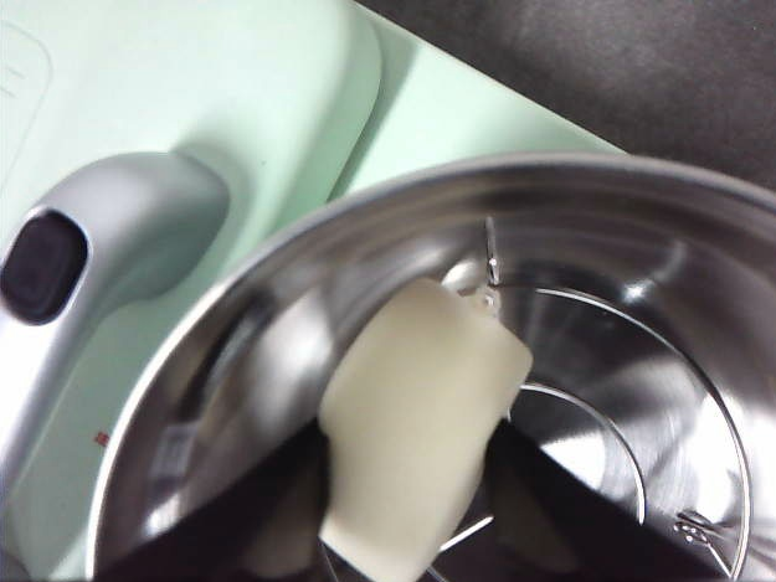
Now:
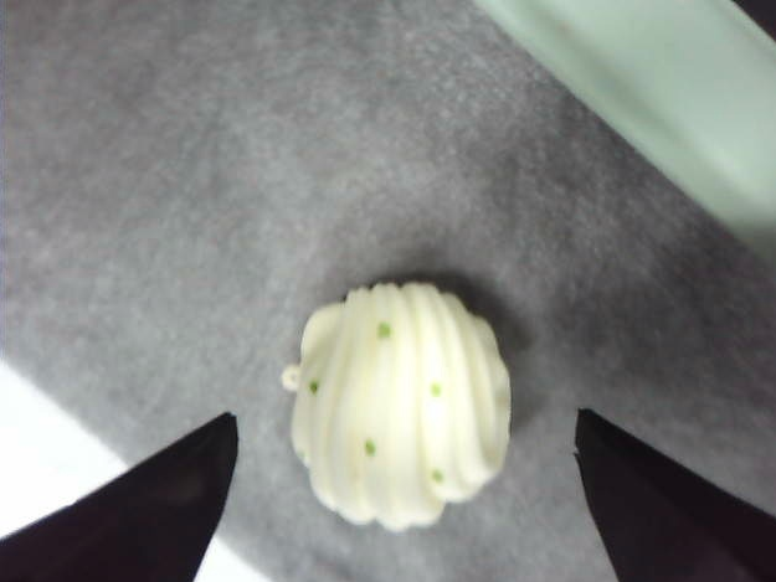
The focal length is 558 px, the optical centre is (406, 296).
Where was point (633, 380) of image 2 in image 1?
out of view
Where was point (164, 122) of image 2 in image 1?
out of view
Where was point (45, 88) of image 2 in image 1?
out of view
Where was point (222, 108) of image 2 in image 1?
out of view
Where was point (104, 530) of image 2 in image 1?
on the gripper
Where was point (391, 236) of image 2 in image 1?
out of view
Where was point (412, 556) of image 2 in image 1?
out of view
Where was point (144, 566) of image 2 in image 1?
on the gripper
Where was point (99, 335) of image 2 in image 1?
out of view
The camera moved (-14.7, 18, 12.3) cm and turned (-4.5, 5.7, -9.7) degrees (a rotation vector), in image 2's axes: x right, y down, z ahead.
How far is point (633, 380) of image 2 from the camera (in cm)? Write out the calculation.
Match in image 1: out of view, so can't triangulate
Depth by eye: about 14.3 cm
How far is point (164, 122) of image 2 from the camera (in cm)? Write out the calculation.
Match in image 1: out of view, so can't triangulate
Depth by eye: about 14.3 cm
